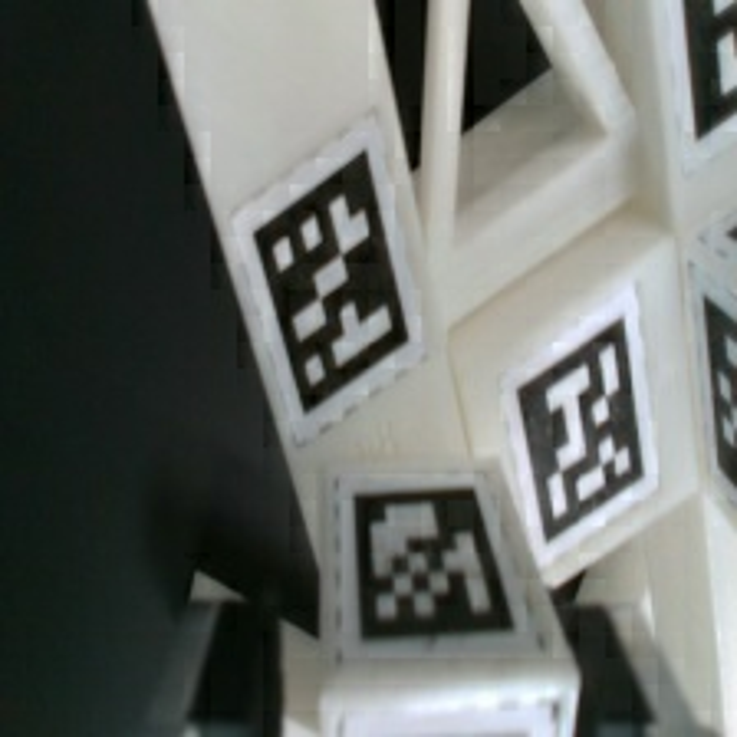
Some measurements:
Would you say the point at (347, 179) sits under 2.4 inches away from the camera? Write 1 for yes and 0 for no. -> 0
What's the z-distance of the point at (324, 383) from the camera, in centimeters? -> I'd estimate 9.2 centimeters.
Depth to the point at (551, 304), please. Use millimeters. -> Roughly 95 millimeters.
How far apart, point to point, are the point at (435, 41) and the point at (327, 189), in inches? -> Best guess: 1.0 inches.
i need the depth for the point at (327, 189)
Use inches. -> Depth: 3.3 inches.
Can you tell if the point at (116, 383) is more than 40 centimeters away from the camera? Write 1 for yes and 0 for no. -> 0
